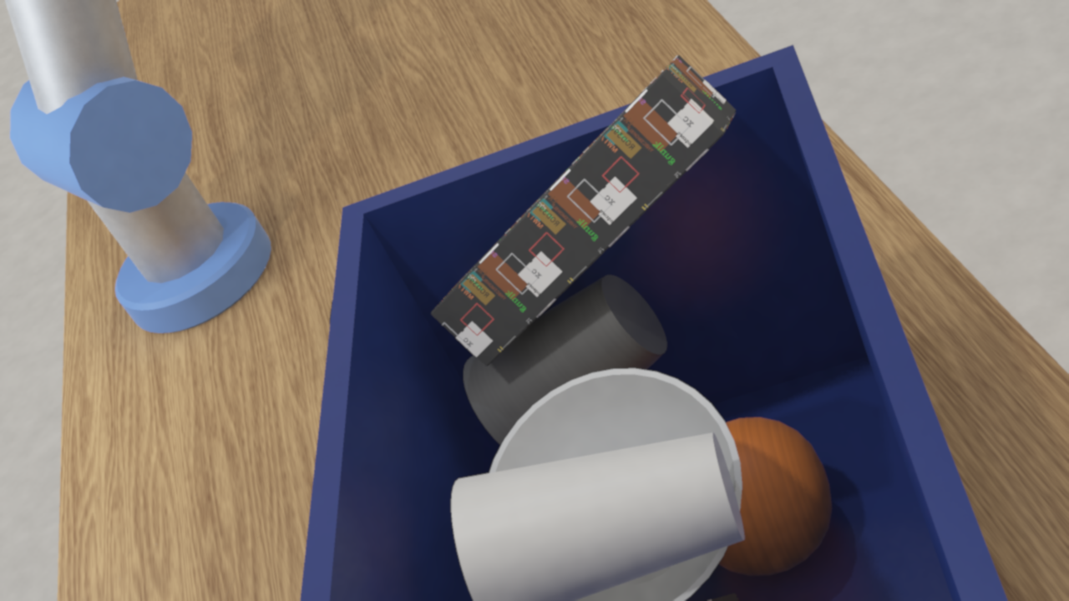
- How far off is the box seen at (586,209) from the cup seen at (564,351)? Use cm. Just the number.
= 8.8
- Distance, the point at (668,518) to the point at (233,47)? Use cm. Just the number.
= 112.2
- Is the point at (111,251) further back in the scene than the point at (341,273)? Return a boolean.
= True
